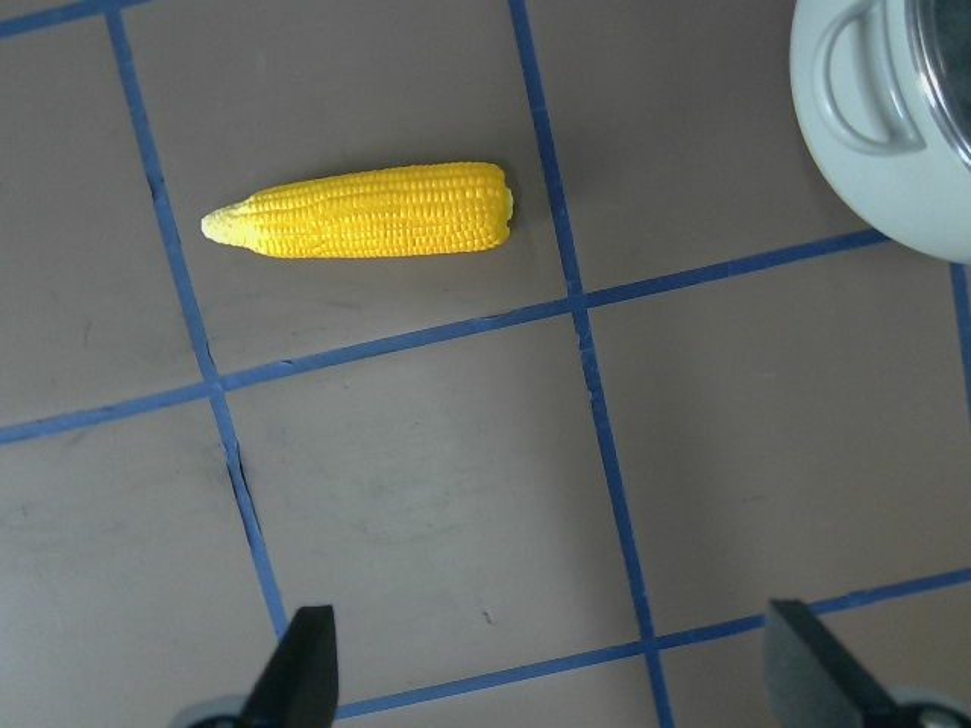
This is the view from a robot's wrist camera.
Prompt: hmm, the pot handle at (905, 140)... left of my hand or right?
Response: right

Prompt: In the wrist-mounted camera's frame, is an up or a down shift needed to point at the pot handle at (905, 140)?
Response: up

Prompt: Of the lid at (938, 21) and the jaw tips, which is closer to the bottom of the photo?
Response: the jaw tips

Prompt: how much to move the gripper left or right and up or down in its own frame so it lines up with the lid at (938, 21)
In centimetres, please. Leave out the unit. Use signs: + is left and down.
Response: (-18.1, -19.1)

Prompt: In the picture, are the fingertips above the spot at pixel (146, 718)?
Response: yes

